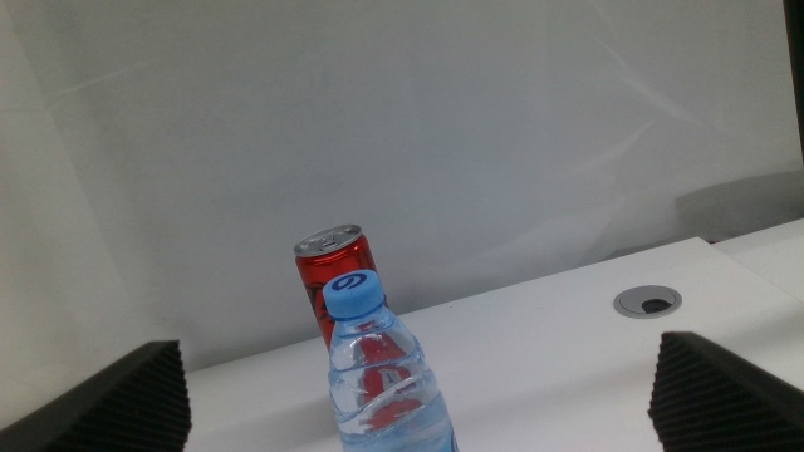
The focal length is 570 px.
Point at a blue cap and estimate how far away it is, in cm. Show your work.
Position in the image: (353, 290)
Edge pixels: (325, 304), (380, 286)
Size in pixels = √((380 − 325)² + (304 − 286)²) = 58 px
Physical size ≈ 3.0 cm
Depth = focal length × physical size / size in pixels = 570 × 3.0 / 58 = 29.5 cm
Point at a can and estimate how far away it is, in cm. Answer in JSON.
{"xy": [333, 251], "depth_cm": 41.5}
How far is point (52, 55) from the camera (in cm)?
52.2
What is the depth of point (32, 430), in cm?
8.3
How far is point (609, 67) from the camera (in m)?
0.590
